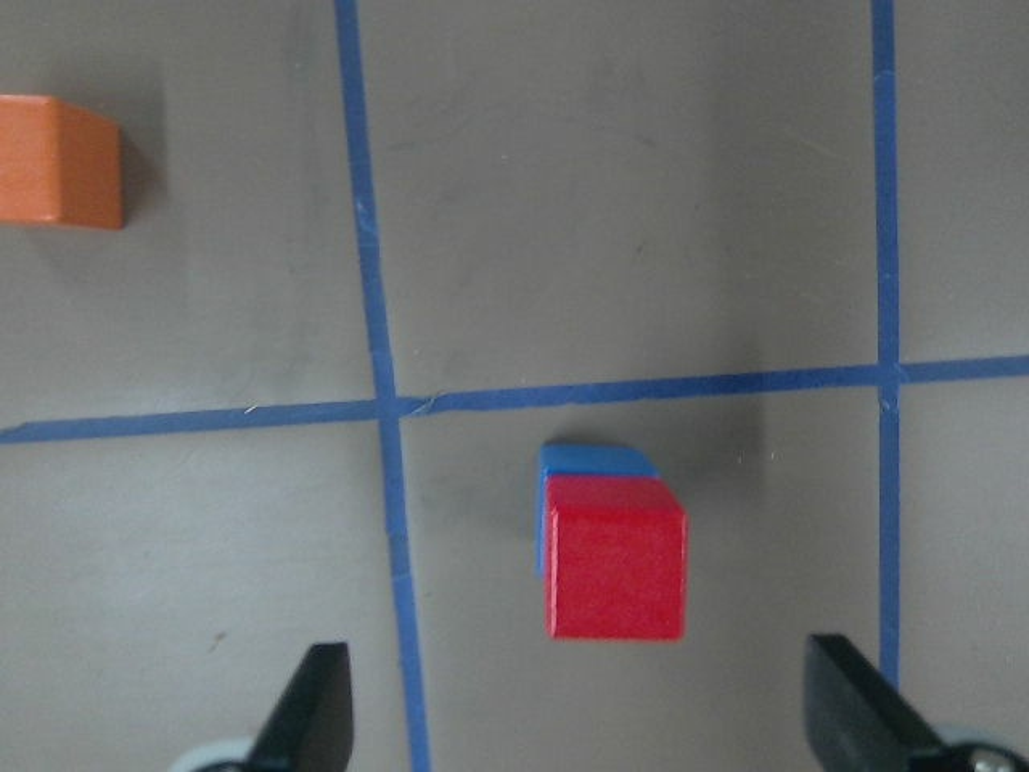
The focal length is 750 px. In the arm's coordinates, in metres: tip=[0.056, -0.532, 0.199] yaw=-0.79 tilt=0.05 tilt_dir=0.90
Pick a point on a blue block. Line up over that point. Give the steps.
Blue block: at (558, 459)
Where the gripper would land: (554, 532)
Offset right in the picture ≈ 0.005 m
Offset up in the picture ≈ 0.016 m
Picture right, in the arm's axes = (cos(yaw), sin(yaw)) = (cos(-0.79), sin(-0.79)) = (0.704, -0.710)
Picture up, in the arm's axes = (-sin(yaw), cos(yaw)) = (0.710, 0.704)
Move = offset right · picture right + offset up · picture up = 0.005 · (0.704, -0.710) + 0.016 · (0.710, 0.704) = (0.015, 0.008) m
Target = tip + move = (0.056, -0.532) + (0.015, 0.008) = (0.071, -0.524) m
Length of the move = √(0.015² + 0.008²) = 0.017 m
Lined up to begin with (within 0.02 m)? 0.017 < 0.02, so yes
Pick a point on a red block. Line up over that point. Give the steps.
Red block: at (616, 542)
Where the gripper would land: (554, 532)
Offset right in the picture ≈ 0.022 m
Offset up in the picture ≈ -0.003 m
Picture right, in the arm's axes = (cos(yaw), sin(yaw)) = (cos(-0.79), sin(-0.79)) = (0.704, -0.710)
Picture up, in the arm's axes = (-sin(yaw), cos(yaw)) = (0.710, 0.704)
Move = offset right · picture right + offset up · picture up = 0.022 · (0.704, -0.710) + (-0.003) · (0.710, 0.704) = (0.013, -0.018) m
Target = tip + move = (0.056, -0.532) + (0.013, -0.018) = (0.069, -0.550) m
Length of the move = √(0.013² + (-0.018)²) = 0.022 m
Lined up to begin with (within 0.02 m)? 0.022 ≥ 0.02, so no
